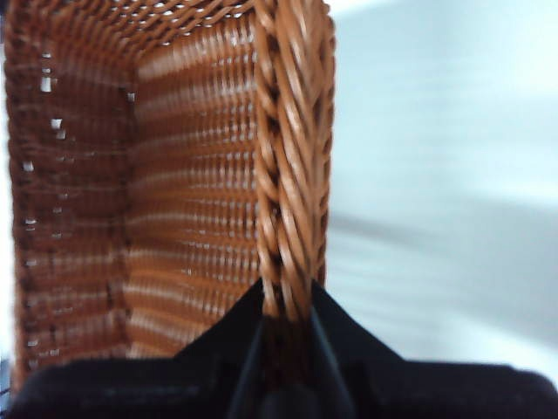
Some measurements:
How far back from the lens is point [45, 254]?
20.7cm.
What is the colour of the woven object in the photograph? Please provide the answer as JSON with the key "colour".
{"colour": "brown"}
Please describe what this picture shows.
The picture shows a close view of a brown woven basket on a pale surface, with its braided rim between the dark fingers of a gripper.
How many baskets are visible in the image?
One basket
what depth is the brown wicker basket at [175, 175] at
21.5cm.
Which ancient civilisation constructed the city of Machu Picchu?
The Inca civilisation
